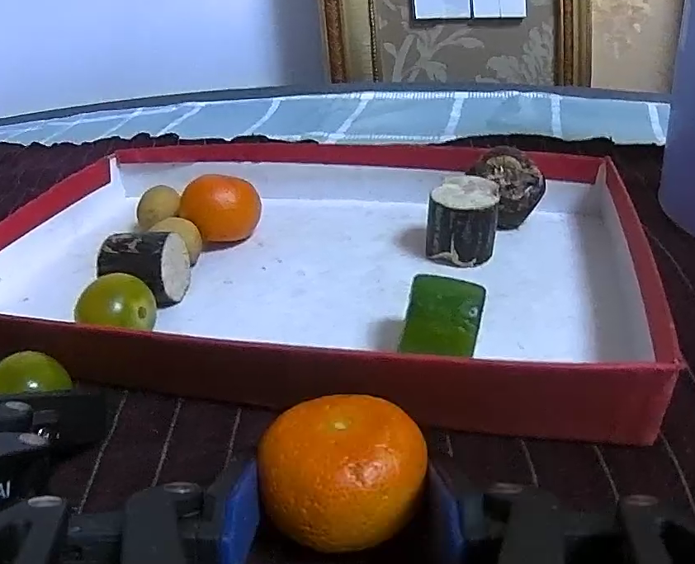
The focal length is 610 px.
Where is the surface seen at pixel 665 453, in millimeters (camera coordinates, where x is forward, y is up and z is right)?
(174, -54, 103)

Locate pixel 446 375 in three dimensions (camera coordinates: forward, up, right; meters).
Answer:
(0.179, -0.028, 0.029)

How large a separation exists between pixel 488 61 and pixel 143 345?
2.718 ft

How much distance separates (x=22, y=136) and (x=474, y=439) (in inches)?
27.32

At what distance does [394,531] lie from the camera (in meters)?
0.126

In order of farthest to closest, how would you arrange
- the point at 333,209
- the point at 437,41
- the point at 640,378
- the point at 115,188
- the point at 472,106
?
the point at 437,41 → the point at 472,106 → the point at 115,188 → the point at 333,209 → the point at 640,378

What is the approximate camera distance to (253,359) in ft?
0.633

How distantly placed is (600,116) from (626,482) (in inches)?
16.37

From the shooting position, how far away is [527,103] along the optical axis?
0.528 m

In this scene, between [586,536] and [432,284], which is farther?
[432,284]

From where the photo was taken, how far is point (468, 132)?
0.494 meters

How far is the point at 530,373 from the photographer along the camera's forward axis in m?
0.171

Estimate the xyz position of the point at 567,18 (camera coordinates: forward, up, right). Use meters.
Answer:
(0.852, 0.413, 0.340)

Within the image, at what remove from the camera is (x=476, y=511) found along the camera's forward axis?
0.327 feet

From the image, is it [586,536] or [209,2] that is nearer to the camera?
[586,536]

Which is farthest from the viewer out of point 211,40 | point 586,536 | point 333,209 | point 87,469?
point 211,40

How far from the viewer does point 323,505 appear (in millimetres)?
121

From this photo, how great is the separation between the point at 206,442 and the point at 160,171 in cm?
23.9

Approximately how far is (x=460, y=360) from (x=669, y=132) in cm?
25.2

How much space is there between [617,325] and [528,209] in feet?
0.310

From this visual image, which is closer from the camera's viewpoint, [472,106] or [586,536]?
[586,536]

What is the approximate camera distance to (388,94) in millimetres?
584

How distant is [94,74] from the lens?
966mm
